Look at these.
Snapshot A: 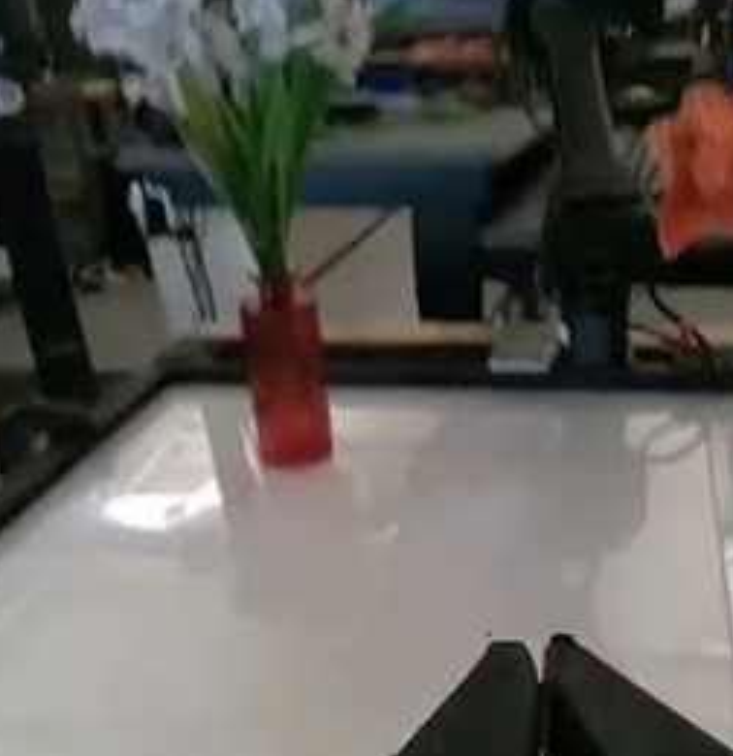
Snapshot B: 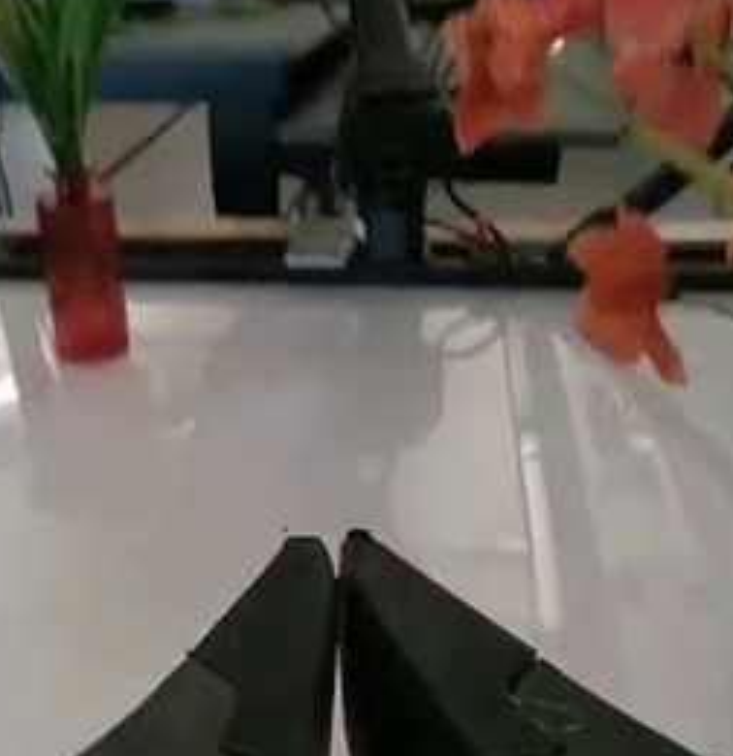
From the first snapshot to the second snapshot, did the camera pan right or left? right
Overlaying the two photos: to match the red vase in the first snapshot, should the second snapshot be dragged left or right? right
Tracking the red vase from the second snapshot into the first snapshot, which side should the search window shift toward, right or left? right
